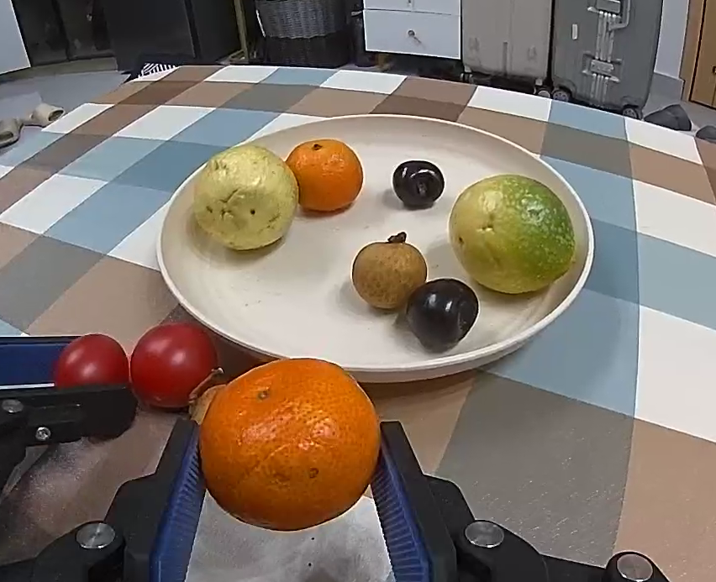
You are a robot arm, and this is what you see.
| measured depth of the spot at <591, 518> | 14.4cm |
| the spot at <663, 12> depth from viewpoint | 157.3cm |
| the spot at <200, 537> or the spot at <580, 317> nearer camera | the spot at <200, 537> |
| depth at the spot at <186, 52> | 197.2cm |
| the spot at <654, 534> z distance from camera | 13.7cm |
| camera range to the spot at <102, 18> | 209.8cm |
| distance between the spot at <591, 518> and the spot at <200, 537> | 12.6cm |
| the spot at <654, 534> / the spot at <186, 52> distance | 229.9cm |
